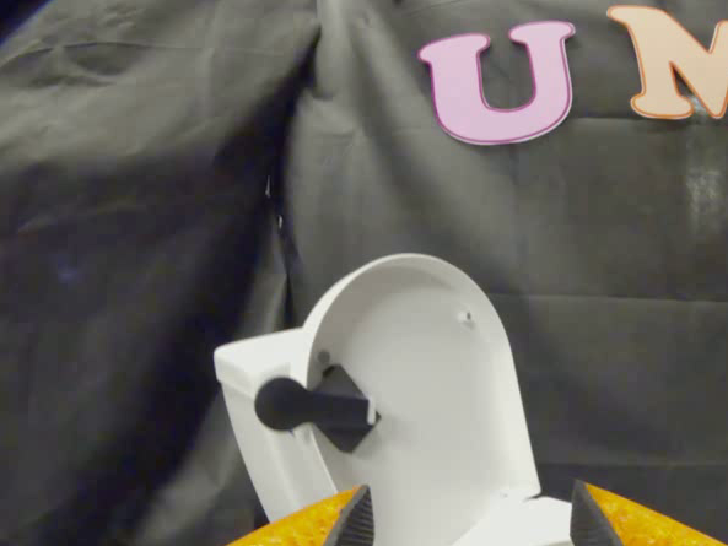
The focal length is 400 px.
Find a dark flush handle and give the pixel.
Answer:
(305, 405)

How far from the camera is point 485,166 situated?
70.8 cm

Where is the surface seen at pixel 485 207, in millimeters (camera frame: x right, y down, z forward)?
(215, -142, 710)

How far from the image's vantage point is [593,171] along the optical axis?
59.7cm

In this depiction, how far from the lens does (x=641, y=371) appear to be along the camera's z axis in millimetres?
550

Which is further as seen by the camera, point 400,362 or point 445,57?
point 445,57

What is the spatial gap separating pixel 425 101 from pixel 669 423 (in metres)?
0.87

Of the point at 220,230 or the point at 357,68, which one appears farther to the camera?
the point at 357,68

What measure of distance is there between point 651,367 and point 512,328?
0.879ft

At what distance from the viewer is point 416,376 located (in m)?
0.43

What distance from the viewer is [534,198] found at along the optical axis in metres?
0.66

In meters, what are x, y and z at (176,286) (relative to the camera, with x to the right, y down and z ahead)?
(-0.328, 0.011, 0.645)

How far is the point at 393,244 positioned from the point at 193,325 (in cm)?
42.2

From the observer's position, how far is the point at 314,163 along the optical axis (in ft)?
2.93

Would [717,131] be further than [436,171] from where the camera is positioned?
No

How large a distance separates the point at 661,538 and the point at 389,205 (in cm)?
78.9

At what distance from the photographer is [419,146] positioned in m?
0.78

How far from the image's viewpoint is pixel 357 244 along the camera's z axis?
84.9 centimetres
